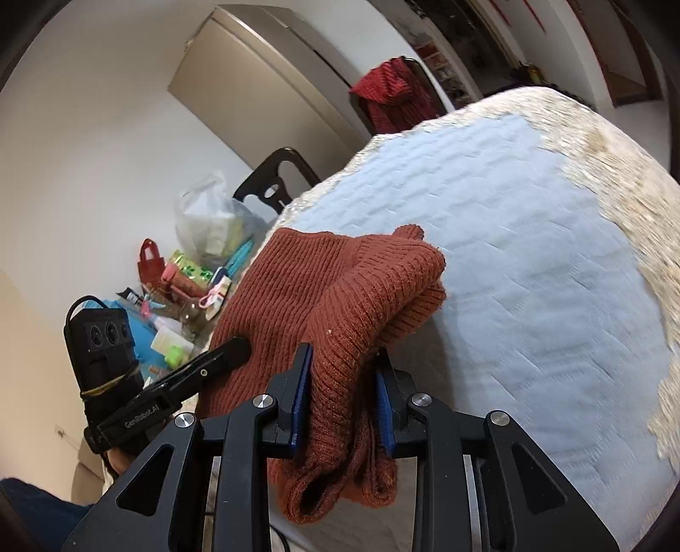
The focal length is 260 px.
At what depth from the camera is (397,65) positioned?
2.312ft

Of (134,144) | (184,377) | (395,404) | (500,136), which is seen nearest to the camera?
(395,404)

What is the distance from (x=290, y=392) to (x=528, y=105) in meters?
0.497

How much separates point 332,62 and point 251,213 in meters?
1.078

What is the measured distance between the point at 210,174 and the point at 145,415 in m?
1.055

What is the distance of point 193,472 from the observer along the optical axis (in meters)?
0.052

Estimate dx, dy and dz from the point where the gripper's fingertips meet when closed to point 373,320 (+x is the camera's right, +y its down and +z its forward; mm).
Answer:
(13, -23, -30)

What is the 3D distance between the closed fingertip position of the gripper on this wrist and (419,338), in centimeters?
8.7

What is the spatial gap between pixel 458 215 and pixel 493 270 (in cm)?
8.9

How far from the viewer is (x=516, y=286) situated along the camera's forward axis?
0.155 m

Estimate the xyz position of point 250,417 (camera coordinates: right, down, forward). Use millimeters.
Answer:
(-27, 40, 70)

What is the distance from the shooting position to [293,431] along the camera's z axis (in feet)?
0.238

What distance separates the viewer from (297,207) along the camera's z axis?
74.4cm

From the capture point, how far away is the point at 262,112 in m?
1.027

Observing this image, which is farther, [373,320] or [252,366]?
[252,366]

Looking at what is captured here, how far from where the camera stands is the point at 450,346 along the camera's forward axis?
0.167 meters

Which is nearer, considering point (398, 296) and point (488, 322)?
point (398, 296)

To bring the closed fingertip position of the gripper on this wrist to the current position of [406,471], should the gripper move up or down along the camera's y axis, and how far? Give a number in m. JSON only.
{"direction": "down", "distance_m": 0.078}

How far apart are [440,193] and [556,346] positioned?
0.753ft

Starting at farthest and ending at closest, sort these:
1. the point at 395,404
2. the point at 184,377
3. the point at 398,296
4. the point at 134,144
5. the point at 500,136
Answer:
1. the point at 134,144
2. the point at 500,136
3. the point at 184,377
4. the point at 398,296
5. the point at 395,404

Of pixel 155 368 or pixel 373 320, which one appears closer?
pixel 373 320

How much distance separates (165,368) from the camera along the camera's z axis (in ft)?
1.848

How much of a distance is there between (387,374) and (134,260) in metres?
1.088

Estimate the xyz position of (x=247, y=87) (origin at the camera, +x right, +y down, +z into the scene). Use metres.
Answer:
(-0.427, -0.946, 0.922)

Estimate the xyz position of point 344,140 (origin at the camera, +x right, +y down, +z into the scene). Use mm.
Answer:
(32, -668, 1066)

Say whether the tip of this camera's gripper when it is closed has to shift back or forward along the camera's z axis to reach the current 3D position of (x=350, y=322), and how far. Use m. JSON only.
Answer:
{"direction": "back", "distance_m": 0.028}

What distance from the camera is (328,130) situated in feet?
3.426
